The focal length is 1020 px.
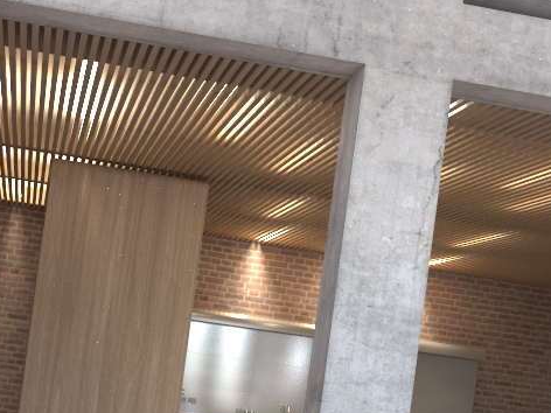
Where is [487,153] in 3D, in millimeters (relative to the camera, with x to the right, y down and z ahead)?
(1524, -365, 7809)

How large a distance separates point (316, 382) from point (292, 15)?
208 centimetres

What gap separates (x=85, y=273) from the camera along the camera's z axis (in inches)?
370

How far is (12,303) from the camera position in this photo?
13027 millimetres

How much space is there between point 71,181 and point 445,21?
4.38 m

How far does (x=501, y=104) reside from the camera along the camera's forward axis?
6.59 meters

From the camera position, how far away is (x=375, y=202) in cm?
600

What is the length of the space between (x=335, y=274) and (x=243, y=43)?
55.2 inches

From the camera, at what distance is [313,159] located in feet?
28.3

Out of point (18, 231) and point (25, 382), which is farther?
point (18, 231)

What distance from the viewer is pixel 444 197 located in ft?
31.3

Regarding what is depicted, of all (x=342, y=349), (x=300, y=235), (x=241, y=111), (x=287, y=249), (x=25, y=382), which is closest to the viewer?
(x=342, y=349)

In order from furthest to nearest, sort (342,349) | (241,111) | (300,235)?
(300,235) > (241,111) > (342,349)

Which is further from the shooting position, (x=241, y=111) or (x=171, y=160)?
(x=171, y=160)

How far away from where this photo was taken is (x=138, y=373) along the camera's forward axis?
369 inches

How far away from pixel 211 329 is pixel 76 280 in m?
4.07

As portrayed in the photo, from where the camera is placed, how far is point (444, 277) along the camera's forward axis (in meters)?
14.5

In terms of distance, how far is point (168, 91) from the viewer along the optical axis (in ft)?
23.3

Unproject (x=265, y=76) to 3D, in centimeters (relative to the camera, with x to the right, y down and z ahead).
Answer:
(-7, -79, 653)

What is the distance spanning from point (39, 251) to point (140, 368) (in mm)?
4335

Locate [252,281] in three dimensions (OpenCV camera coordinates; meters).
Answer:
(-0.30, 1.01, 13.84)

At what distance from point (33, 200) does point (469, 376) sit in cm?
624
